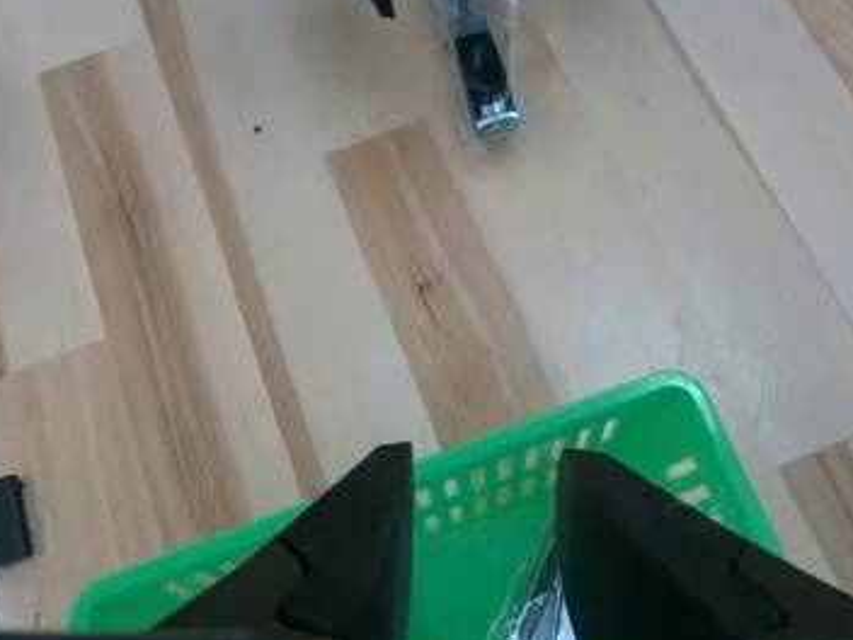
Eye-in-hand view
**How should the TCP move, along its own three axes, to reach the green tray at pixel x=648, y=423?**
Right 0.05 meters, then down 0.03 meters, then forward 0.08 meters.

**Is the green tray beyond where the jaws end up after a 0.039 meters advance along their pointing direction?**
Yes.

